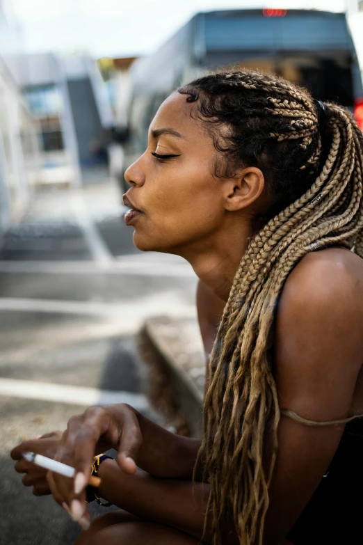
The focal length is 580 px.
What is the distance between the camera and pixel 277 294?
1542 millimetres

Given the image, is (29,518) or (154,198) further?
(29,518)

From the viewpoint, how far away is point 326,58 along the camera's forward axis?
730 centimetres

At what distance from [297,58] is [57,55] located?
25044 millimetres

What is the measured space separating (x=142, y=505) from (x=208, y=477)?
0.69 ft

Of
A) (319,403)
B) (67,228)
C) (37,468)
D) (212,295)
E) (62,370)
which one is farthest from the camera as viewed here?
(67,228)

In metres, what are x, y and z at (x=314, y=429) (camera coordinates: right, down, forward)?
(0.33, 0.38, 1.43)

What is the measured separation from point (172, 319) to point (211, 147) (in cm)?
315

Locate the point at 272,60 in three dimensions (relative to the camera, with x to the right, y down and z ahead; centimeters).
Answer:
(112, -262, 722)

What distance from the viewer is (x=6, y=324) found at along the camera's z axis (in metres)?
5.08

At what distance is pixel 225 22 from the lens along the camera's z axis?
7.28 metres

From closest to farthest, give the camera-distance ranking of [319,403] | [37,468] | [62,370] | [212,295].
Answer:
1. [319,403]
2. [37,468]
3. [212,295]
4. [62,370]

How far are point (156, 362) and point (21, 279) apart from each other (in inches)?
133

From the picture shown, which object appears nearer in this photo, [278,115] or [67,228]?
[278,115]

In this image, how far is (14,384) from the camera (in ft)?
12.2

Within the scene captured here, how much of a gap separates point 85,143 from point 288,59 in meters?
26.7

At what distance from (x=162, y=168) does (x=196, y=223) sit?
0.65 feet

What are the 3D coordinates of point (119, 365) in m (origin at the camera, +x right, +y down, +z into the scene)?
(-0.44, 0.67, 4.21)

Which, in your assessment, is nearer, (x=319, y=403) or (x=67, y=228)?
(x=319, y=403)

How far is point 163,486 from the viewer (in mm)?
1705

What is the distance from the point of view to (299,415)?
1438 millimetres

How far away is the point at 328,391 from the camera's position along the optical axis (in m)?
1.42

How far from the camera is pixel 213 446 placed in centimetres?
162
